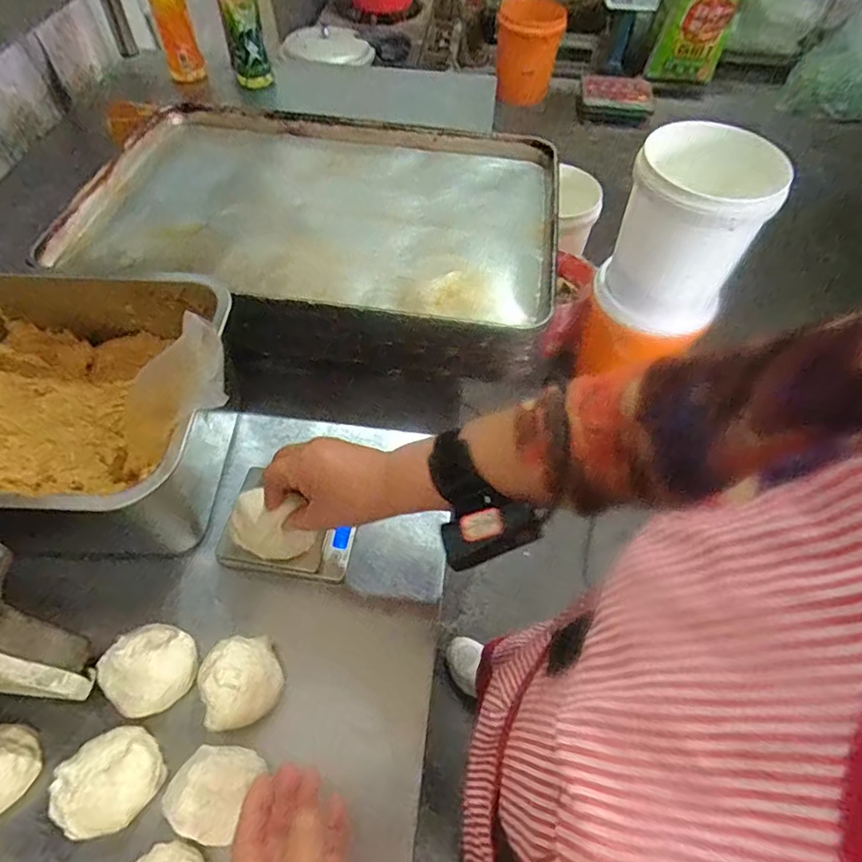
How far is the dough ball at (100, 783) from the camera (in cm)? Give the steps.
Opposite edges: (55, 825), (157, 742)
True span ≈ 9.9 cm
Span in pixels = sqrt((157 - 55)^2 + (825 - 742)^2) = 132 px
Focal length ≈ 560 px
Depth = focal length * true span / span in pixels = 560 * 9.9 / 132 = 42.0 cm
